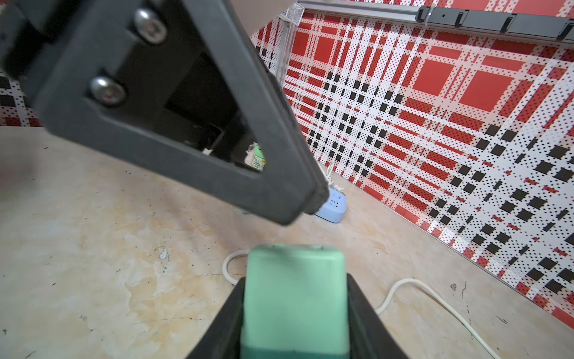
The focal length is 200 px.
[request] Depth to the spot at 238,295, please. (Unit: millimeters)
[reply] I'd estimate 81 mm.
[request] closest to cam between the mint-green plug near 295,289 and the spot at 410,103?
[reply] The mint-green plug near 295,289 is nearer the lens.
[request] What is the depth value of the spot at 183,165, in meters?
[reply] Its depth is about 0.061 m.
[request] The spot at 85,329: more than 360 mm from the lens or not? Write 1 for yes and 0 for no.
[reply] 0
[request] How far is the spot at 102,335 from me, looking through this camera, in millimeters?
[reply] Roughly 185 mm.
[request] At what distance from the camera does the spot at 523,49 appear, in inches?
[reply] It's roughly 16.4 in from the lens.
